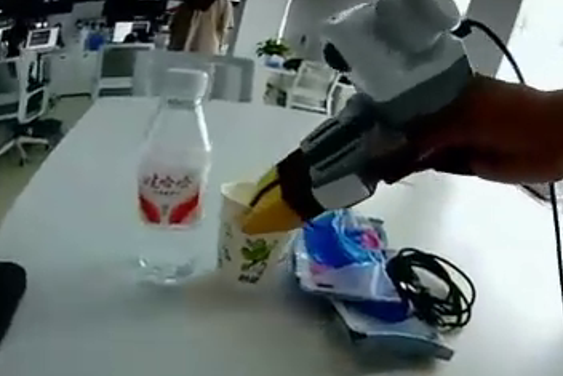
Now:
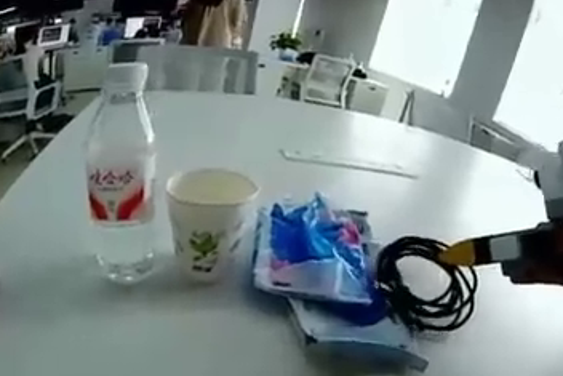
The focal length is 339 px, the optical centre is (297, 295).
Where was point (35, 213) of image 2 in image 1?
[57, 216]
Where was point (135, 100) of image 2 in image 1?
[193, 106]
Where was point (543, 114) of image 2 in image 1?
hidden
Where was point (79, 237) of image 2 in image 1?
[109, 241]
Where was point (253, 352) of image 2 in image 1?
[302, 349]
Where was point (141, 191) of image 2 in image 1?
[196, 196]
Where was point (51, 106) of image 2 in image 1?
[40, 110]
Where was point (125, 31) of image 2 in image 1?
[113, 35]
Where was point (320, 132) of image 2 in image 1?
hidden
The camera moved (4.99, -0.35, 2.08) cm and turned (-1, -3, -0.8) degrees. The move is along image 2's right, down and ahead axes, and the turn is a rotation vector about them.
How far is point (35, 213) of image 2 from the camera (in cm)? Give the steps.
Match in image 1: (57, 216)
Lens distortion: too large to triangulate
Estimated depth: about 30.4 cm
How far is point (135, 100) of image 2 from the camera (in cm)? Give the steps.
Match in image 1: (193, 106)
Lens distortion: too large to triangulate
Estimated depth: about 18.0 cm
